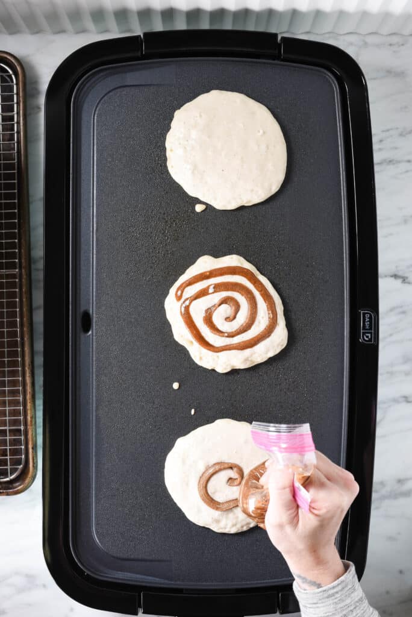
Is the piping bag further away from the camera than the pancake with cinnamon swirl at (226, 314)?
No
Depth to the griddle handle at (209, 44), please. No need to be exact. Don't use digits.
Twenty-seven inches
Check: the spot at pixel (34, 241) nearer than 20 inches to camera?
No
